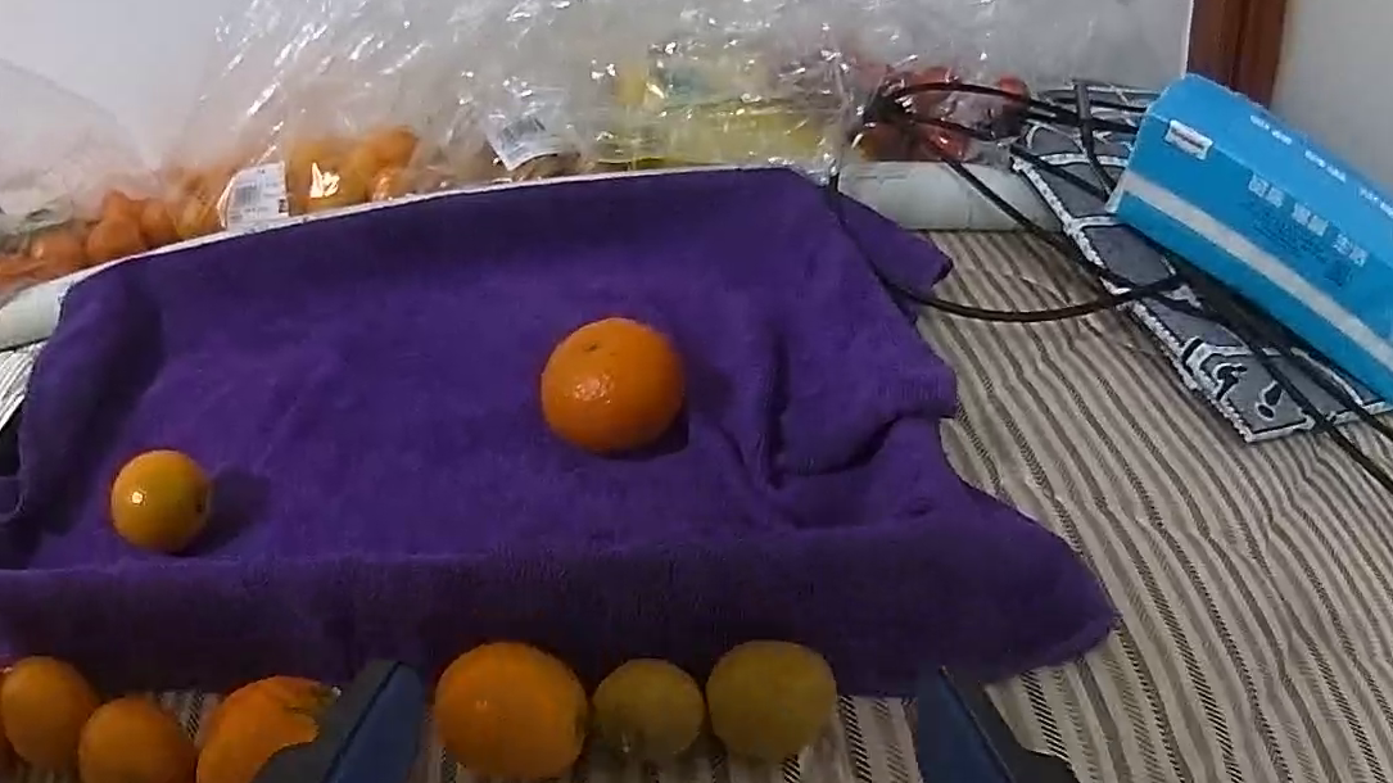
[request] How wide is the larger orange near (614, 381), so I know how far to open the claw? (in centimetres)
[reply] 4 centimetres.
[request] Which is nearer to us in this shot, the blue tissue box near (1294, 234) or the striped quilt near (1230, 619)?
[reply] The striped quilt.
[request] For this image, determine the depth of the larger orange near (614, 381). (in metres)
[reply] 0.22 metres.
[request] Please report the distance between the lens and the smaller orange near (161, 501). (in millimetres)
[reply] 208 millimetres.
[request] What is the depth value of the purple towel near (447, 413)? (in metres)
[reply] 0.26 metres.
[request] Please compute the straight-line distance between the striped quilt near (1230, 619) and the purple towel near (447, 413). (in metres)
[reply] 0.26 metres.
